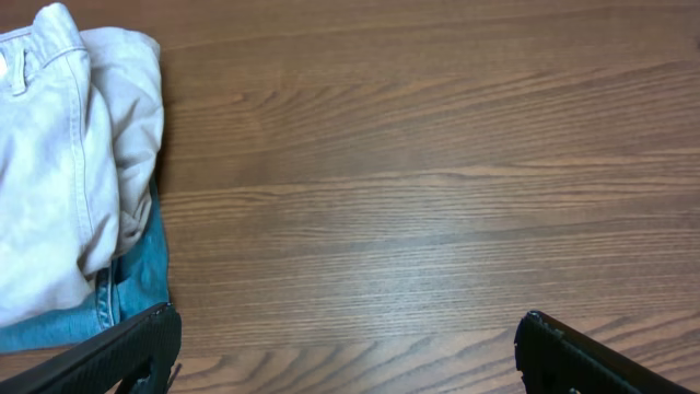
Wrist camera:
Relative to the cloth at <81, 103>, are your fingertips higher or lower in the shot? In the shot, the fingertips appear lower than the cloth at <81, 103>.
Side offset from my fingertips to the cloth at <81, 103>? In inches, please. Best guess: 9.1in to the left.
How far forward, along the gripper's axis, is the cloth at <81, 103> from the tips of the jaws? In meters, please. I'd say 0.234m.
